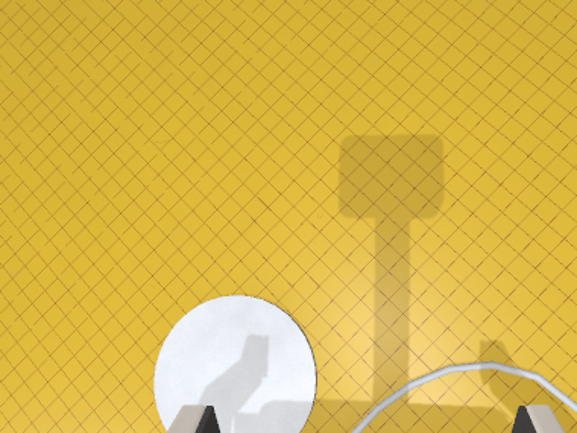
Give me the depth of the coaster @ (240, 376). Measure in inches. Round it. Just the number. 8
Give me the depth of pixel (520, 271). Measure in inches. Round it. Just the number. 7
The coaster @ (240, 376) and pixel (409, 75): distance? Measure in inches. Round it. Just the number. 8
Identify the one closer to the camera: pixel (497, 211) or pixel (409, 75). pixel (497, 211)
Is pixel (330, 286) at less than 20 inches from the camera? Yes
Camera distance of pixel (252, 214)? Measure in inches. Round it. Just the number. 9
